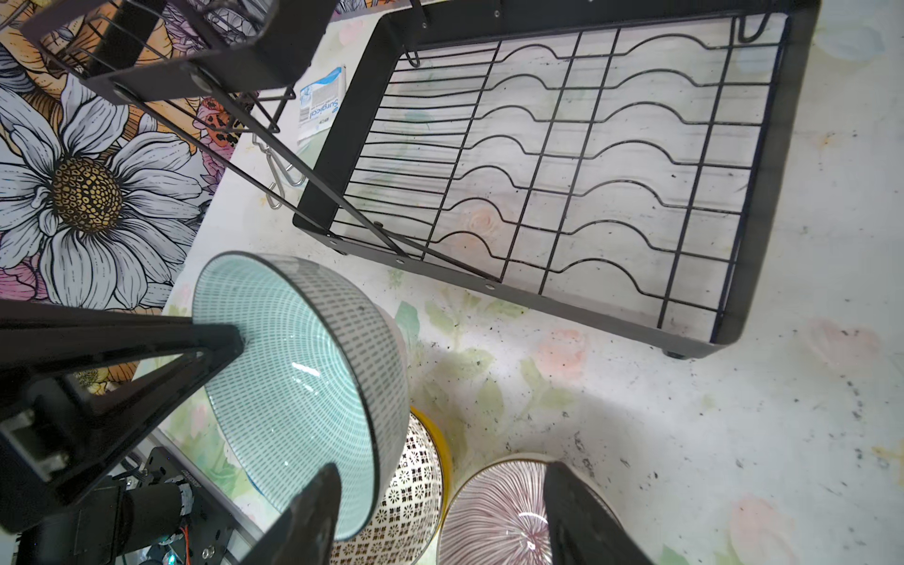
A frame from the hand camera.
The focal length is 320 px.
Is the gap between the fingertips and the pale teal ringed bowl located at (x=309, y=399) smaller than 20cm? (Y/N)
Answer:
Y
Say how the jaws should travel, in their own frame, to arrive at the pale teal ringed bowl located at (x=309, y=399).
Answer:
left 7.1cm; down 3.4cm; forward 6.9cm
